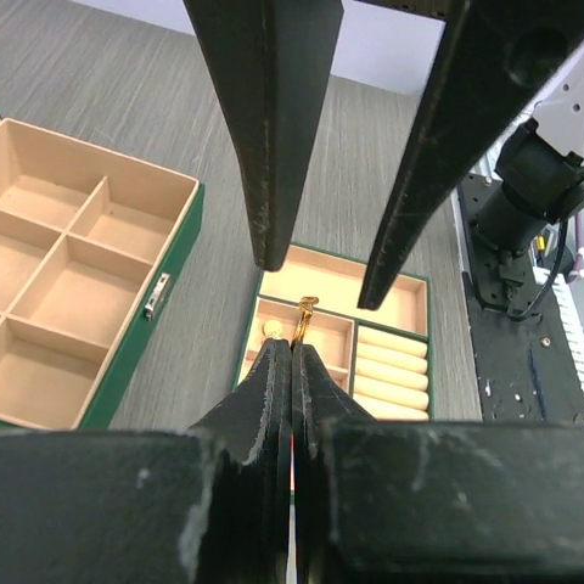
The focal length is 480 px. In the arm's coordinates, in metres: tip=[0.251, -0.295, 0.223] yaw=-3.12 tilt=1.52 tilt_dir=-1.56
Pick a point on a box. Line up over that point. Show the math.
Box: at (376, 352)
Spot straight below the gripper: (229, 508)
Gap right in the picture ≈ 0.107 m
Gap up in the picture ≈ 0.121 m
Picture right, in the arm's axes = (cos(yaw), sin(yaw)) = (cos(-3.12), sin(-3.12)) = (-1.000, -0.022)
Picture up, in the arm's axes = (-sin(yaw), cos(yaw)) = (0.022, -1.000)
Move = gap right · picture right + gap up · picture up = 0.107 · (-1.000, -0.022) + 0.121 · (0.022, -1.000) = (-0.104, -0.123) m
Target = tip + move = (0.251, -0.295) + (-0.104, -0.123) = (0.147, -0.418) m
Distance to move = √((-0.104)² + (-0.123)²) = 0.161 m
Lined up already (within 0.02 m)? 0.161 ≥ 0.02, so no
